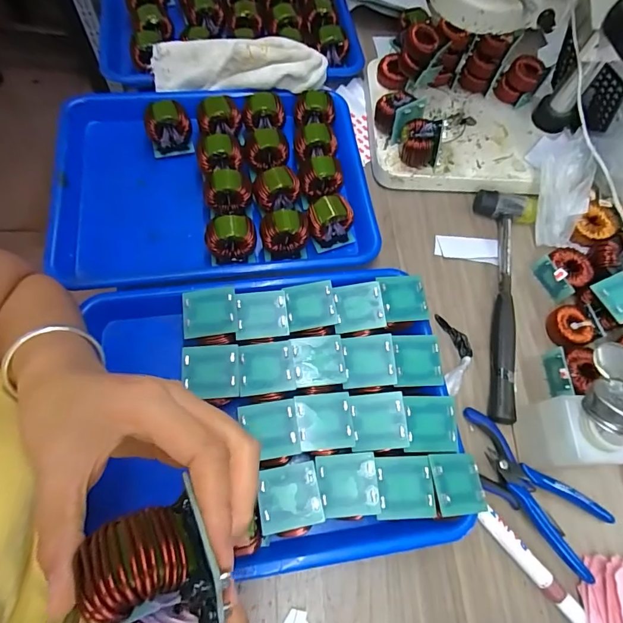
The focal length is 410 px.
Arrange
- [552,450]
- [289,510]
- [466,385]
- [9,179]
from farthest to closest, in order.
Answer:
1. [9,179]
2. [466,385]
3. [552,450]
4. [289,510]

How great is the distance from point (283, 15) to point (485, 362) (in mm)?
508

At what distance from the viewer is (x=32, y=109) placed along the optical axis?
5.519 ft

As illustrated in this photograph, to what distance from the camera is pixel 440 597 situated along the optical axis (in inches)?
13.24

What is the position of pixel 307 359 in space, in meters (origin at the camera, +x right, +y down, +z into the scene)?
(-0.004, 0.042, 0.360)

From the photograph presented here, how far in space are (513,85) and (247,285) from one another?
424mm

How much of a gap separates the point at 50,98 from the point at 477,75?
176.0 centimetres

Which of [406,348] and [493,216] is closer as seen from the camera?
[406,348]

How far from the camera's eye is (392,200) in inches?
19.78

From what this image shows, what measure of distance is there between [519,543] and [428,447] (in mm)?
114

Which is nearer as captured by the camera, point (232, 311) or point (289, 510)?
point (289, 510)

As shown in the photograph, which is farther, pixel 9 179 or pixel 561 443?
pixel 9 179

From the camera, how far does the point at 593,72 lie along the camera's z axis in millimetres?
456

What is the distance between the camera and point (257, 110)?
0.469 metres

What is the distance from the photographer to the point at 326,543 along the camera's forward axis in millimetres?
329

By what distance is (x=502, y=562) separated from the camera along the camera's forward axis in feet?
1.154

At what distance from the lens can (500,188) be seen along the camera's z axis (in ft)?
1.617

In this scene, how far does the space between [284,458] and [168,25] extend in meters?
0.553

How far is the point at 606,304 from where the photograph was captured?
1.353 feet

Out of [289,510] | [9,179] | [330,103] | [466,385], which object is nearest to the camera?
[289,510]

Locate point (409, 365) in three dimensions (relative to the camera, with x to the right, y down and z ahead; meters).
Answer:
(0.086, 0.047, 0.363)

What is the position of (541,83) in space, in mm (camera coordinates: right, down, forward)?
(281, -278, 503)

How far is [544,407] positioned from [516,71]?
0.411 metres
